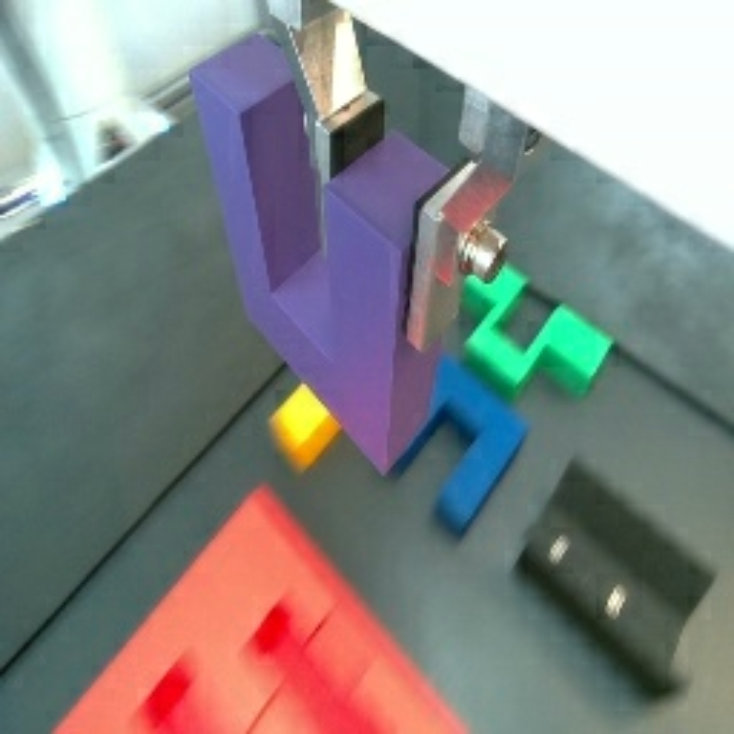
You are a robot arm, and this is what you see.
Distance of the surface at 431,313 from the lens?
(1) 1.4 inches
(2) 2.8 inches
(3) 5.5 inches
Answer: (3)
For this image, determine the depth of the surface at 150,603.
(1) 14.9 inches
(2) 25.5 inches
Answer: (1)
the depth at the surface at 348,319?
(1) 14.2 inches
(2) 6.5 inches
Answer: (2)
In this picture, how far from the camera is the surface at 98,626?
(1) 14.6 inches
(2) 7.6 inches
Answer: (1)
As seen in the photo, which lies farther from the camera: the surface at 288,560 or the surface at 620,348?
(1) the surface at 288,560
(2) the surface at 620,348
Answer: (2)
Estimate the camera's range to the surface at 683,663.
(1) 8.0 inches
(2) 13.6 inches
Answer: (2)
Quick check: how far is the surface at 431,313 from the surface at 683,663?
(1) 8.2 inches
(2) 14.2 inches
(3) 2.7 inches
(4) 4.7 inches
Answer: (2)
